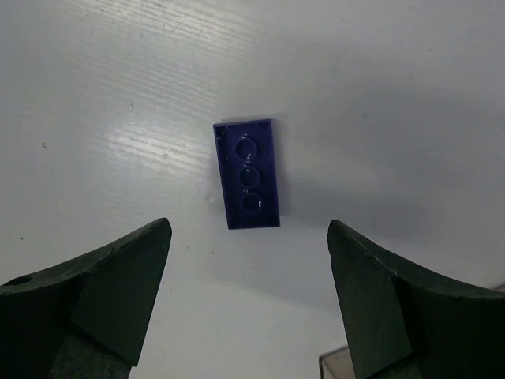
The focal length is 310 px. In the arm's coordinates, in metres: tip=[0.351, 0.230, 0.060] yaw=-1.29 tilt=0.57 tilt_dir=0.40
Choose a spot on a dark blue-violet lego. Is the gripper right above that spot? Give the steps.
Dark blue-violet lego: pixel (248, 174)
Spot straight below the gripper: (256, 199)
Error right in the image ≈ -0.004 m
Error up in the image ≈ 0.015 m
Image right, in the arm's axes = (cos(yaw), sin(yaw)) = (cos(-1.29), sin(-1.29)) = (0.277, -0.961)
Image up, in the arm's axes = (-sin(yaw), cos(yaw)) = (0.961, 0.277)
Move = error right * image right + error up * image up = -0.004 * (0.277, -0.961) + 0.015 * (0.961, 0.277) = (0.013, 0.008) m
New position = tip + move = (0.351, 0.230) + (0.013, 0.008) = (0.364, 0.238) m
Length of the move = sqrt(0.013^2 + 0.008^2) = 0.015 m
Lined up (within 0.02 m)? 0.015 < 0.02, so yes
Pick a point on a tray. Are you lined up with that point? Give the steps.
Tray: pixel (335, 367)
Spot straight below the gripper: (256, 199)
Error right in the image ≈ 0.059 m
Error up in the image ≈ -0.142 m
Image right, in the arm's axes = (cos(yaw), sin(yaw)) = (cos(-1.29), sin(-1.29)) = (0.277, -0.961)
Image up, in the arm's axes = (-sin(yaw), cos(yaw)) = (0.961, 0.277)
Move = error right * image right + error up * image up = 0.059 * (0.277, -0.961) + (-0.142) * (0.961, 0.277) = (-0.120, -0.096) m
New position = tip + move = (0.351, 0.230) + (-0.120, -0.096) = (0.231, 0.134) m
Length of the move = sqrt((-0.120)^2 + (-0.096)^2) = 0.154 m
Lined up (within 0.02 m)? 0.154 >= 0.02, so no
